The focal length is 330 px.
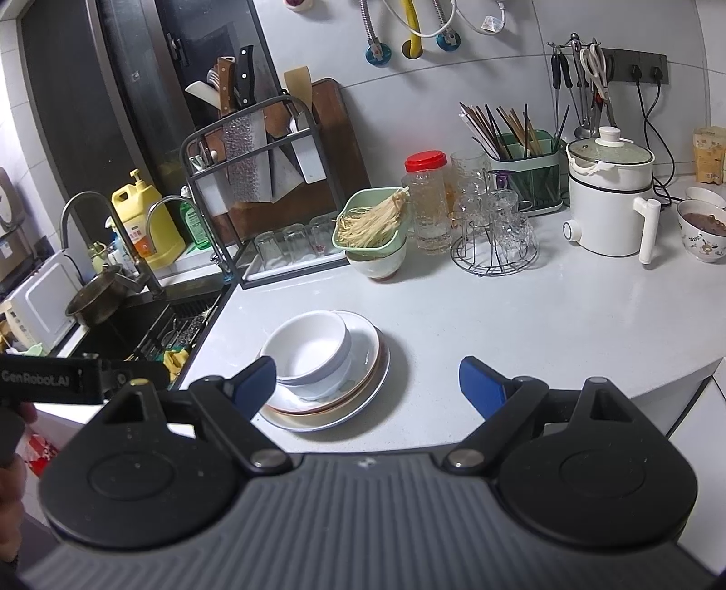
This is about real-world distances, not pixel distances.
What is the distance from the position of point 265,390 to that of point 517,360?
37.0 cm

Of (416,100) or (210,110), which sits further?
(210,110)

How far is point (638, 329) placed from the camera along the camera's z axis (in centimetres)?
35.5

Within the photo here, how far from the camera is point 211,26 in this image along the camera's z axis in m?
0.67

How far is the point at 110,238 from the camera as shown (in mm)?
1004

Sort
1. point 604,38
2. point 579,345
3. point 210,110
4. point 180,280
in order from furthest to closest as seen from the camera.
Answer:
1. point 180,280
2. point 210,110
3. point 604,38
4. point 579,345

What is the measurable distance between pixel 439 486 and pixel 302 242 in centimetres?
73.7

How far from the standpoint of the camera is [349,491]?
4.7cm

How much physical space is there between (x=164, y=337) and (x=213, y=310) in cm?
21.9

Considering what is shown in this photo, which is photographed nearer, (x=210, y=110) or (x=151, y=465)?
(x=151, y=465)

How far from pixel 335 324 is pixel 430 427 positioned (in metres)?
0.18

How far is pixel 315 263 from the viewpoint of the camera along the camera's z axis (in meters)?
0.72

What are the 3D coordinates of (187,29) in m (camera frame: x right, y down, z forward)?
(-0.523, -0.721, 0.670)

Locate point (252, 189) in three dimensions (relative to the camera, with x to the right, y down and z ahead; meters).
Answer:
(-0.233, -0.179, 0.636)

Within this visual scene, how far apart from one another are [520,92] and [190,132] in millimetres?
904

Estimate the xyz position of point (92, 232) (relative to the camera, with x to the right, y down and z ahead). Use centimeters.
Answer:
(-112.2, -18.5, 102.4)

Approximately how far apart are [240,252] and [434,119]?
1.786ft

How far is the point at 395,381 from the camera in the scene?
1.411 ft

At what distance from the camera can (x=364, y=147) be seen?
0.73 m

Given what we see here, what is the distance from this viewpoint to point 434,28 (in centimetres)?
55.0

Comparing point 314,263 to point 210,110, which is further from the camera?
point 210,110

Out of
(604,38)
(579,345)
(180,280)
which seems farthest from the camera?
(180,280)

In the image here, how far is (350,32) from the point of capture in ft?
1.91
